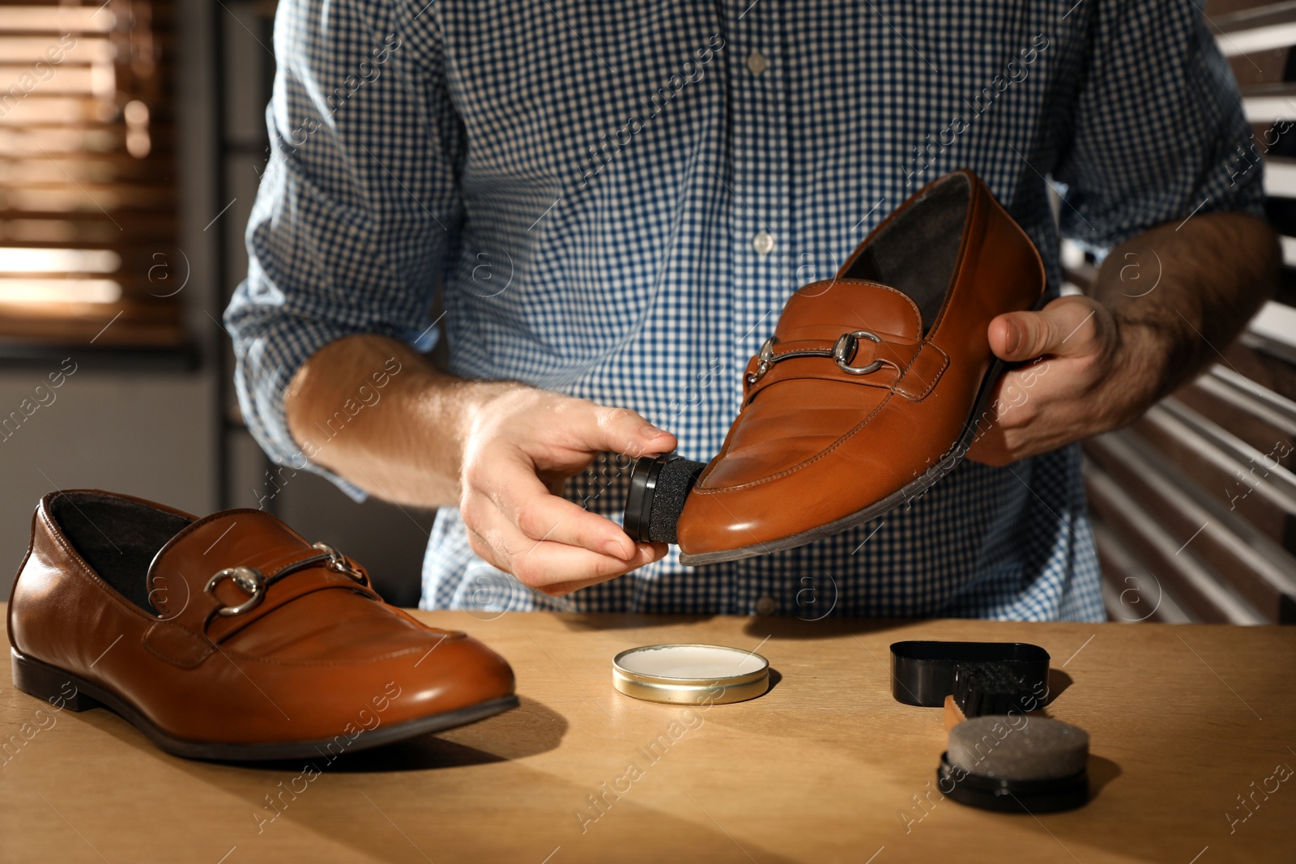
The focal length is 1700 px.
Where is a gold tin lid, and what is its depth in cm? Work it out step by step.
Position in the image: (691, 674)
Edge pixels: (612, 671), (769, 676)
Apparent size = √((769 − 612)² + (676 − 671)²) = 157 px
Real size ≈ 8.7 cm
Distance from the camera = focal length × real size / apparent size = 1700 × 8.7 / 157 = 94.2 cm
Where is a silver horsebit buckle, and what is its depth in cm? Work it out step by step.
Position in the image: (258, 579)
Edge pixels: (207, 592), (350, 559)
Apparent size = √((350 − 207)² + (592 − 559)²) = 147 px
Real size ≈ 7.1 cm
Distance from the camera = focal length × real size / apparent size = 1700 × 7.1 / 147 = 82.1 cm
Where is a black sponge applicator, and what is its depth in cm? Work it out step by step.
Position in the image: (658, 496)
Edge pixels: (638, 540), (677, 455)
Apparent size = √((677 − 638)² + (540 − 455)²) = 94 px
Real size ≈ 5.2 cm
Distance from the camera = focal length × real size / apparent size = 1700 × 5.2 / 94 = 94.0 cm
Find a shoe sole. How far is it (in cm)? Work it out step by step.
Position in the image: (172, 745)
Edge pixels: (13, 683), (515, 706)
Apparent size = √((515 − 13)² + (706 − 683)²) = 503 px
Real size ≈ 24.4 cm
Distance from the camera = focal length × real size / apparent size = 1700 × 24.4 / 503 = 82.5 cm
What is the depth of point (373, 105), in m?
1.245
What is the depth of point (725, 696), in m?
0.916
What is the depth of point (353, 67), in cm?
123.4
